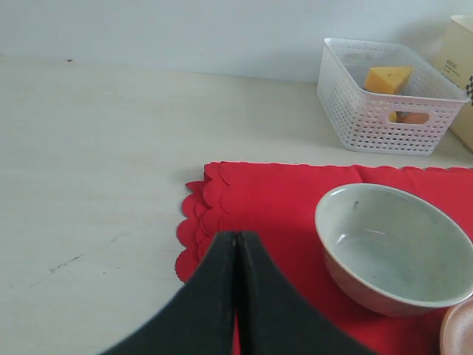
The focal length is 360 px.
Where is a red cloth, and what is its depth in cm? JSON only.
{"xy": [270, 200], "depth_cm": 38.8}
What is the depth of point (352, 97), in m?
0.474
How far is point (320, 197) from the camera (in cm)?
40.2
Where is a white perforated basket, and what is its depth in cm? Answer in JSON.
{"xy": [357, 112], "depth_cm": 46.6}
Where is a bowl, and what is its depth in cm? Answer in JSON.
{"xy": [400, 257], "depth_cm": 34.4}
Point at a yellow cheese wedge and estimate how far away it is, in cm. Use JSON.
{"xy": [383, 79], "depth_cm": 51.3}
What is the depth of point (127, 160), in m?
0.433
